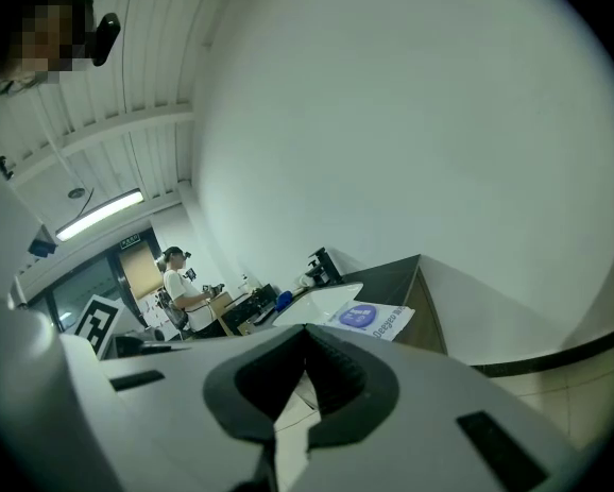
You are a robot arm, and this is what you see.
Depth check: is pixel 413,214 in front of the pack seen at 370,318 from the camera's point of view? No.
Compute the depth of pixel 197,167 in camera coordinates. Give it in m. 1.805
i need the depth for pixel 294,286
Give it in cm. 103.5
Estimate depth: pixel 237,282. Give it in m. 2.372
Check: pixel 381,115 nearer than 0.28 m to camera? No.
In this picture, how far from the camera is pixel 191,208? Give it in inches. 91.7
